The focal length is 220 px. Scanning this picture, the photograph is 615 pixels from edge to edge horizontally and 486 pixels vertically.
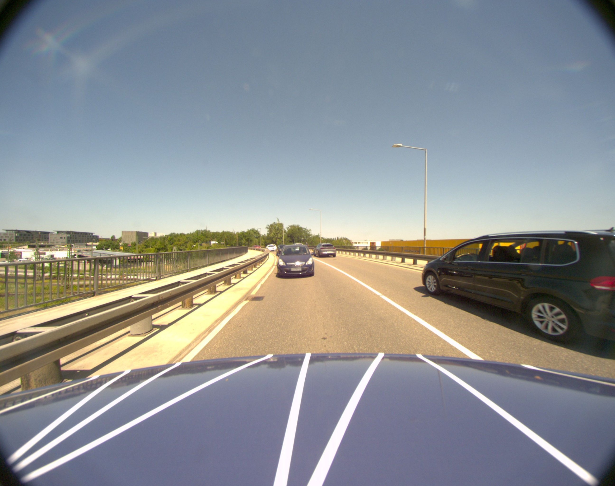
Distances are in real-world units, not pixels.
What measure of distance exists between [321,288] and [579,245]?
20.0 feet

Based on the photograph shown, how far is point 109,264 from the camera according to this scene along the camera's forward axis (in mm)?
5902

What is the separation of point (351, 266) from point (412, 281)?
579 cm

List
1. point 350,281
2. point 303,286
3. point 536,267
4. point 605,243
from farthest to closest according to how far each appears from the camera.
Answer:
point 350,281, point 303,286, point 536,267, point 605,243

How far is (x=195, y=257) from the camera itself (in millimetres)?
10883

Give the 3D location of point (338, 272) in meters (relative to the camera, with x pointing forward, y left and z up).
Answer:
(12.05, -1.68, -1.49)

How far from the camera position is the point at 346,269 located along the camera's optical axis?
13.3m

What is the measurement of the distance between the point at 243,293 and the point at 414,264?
9.98m

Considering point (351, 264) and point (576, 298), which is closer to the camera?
point (576, 298)

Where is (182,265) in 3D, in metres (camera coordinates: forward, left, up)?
(9.65, 5.64, -0.90)

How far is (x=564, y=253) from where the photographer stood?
319cm

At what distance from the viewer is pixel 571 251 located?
118 inches

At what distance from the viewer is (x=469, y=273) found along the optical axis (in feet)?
14.5

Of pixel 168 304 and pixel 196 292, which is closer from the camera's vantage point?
pixel 168 304

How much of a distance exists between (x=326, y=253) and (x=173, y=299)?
1785 centimetres

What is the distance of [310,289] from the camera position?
7.86 metres

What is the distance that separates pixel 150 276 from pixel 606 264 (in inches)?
410

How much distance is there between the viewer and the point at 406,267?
12615 mm

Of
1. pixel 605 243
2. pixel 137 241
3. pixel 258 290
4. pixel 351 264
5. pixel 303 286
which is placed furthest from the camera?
pixel 137 241

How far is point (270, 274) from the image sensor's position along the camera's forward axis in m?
11.5

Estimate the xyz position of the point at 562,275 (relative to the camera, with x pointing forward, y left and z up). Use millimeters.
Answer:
(3542, -4160, -487)

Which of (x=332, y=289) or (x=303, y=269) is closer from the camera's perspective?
(x=332, y=289)

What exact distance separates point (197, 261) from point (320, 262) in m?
9.72
